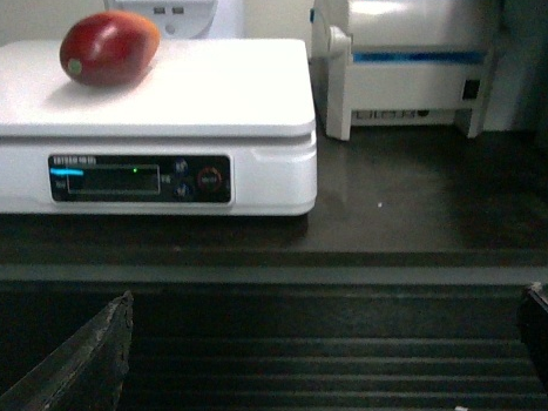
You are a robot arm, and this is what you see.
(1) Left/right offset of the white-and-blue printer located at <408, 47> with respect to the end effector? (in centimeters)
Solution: 11.5 to the right
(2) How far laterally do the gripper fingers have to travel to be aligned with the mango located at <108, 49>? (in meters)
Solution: 0.142 to the left
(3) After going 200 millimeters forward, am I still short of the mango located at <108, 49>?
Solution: yep
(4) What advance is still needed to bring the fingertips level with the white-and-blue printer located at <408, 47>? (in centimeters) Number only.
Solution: 40.8
